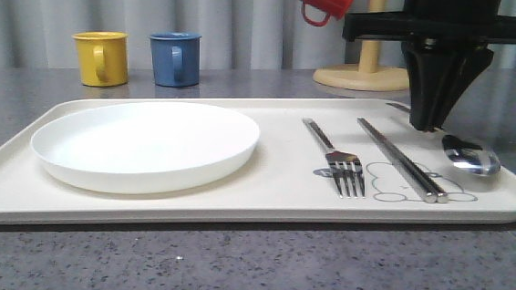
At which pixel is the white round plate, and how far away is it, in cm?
(87, 140), 41.3 cm
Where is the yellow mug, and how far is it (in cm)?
(102, 56), 60.6 cm
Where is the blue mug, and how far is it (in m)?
(176, 56), 0.600 m
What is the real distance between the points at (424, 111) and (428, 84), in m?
0.025
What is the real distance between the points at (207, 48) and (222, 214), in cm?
55.1
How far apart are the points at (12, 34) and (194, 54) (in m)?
0.390
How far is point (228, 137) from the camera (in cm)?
41.9
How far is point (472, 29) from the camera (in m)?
0.321
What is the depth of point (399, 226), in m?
0.271
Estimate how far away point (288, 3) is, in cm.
79.9
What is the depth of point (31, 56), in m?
0.834
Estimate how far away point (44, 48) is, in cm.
82.3
